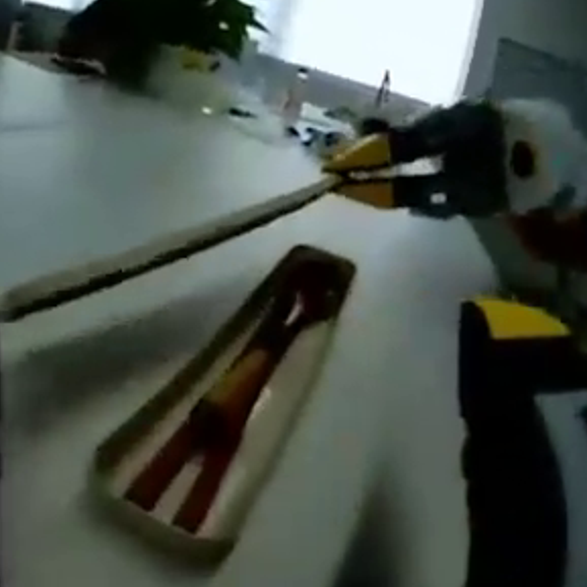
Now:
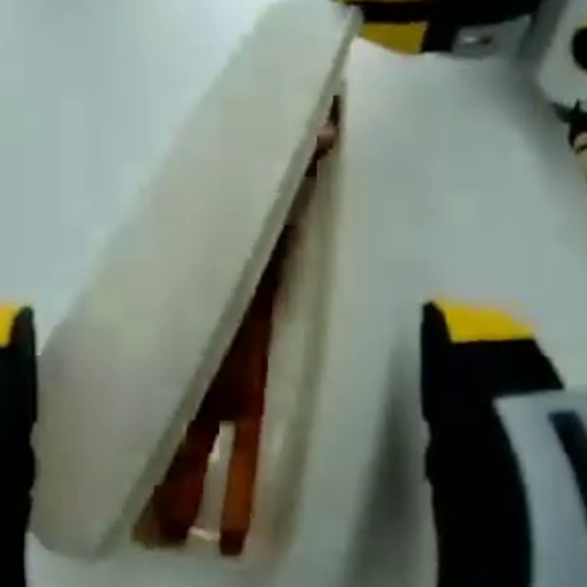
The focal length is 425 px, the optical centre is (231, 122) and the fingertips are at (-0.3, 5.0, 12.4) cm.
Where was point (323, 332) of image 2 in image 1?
[303, 411]
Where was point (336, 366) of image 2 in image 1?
[308, 437]
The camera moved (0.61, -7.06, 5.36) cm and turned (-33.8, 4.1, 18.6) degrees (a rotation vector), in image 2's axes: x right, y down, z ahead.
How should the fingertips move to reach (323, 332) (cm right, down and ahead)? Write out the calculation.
In image 1: (303, 411)
Lens distortion: too large to triangulate
Estimated depth: about 14.3 cm
Right of the camera: about 3.5 cm
Down from the camera: about 7.9 cm
Offset = (right, down, depth) - fingertips = (3.5, 7.9, 14.3) - (-0.3, 5.0, 12.4) = (3.8, 2.9, 1.9) cm
Would closing now pinch that exact spot? no
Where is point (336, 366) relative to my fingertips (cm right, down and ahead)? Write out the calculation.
In image 1: (308, 437)
Lens distortion: too large to triangulate
Estimated depth: about 13.3 cm
Right of the camera: about 3.8 cm
Down from the camera: about 8.9 cm
Offset = (right, down, depth) - fingertips = (3.8, 8.9, 13.3) - (-0.3, 5.0, 12.4) = (4.1, 3.9, 0.9) cm
Would closing now pinch that exact spot? no
